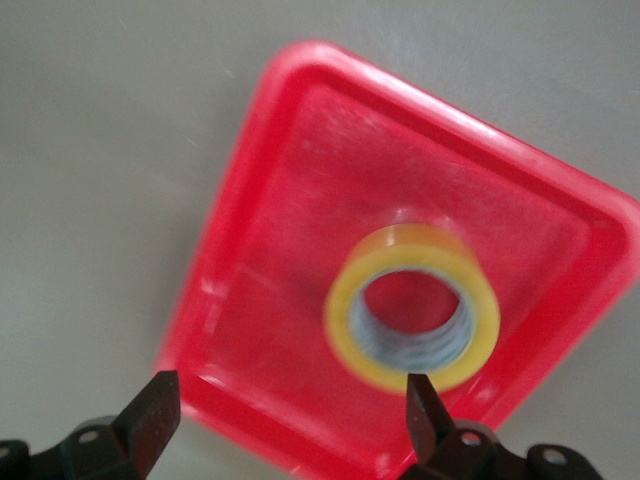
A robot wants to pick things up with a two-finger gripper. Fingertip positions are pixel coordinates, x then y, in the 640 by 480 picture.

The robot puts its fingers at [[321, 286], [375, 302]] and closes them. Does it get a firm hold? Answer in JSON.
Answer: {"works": true}

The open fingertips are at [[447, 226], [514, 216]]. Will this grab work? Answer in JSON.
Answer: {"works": false, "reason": "finger_hits_object"}

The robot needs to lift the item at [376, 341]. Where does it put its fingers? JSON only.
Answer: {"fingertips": [[445, 302], [507, 303]]}

